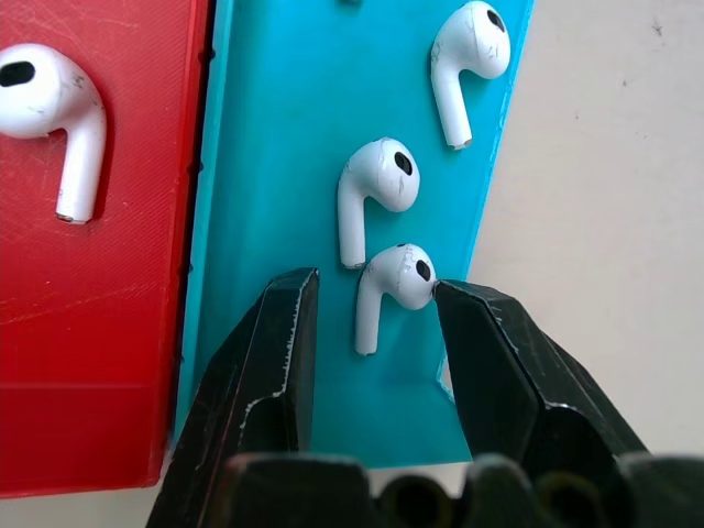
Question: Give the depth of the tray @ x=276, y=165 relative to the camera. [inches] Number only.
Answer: 3.9

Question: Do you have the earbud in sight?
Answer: Yep.

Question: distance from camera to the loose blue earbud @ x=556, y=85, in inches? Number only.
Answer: Not in view.

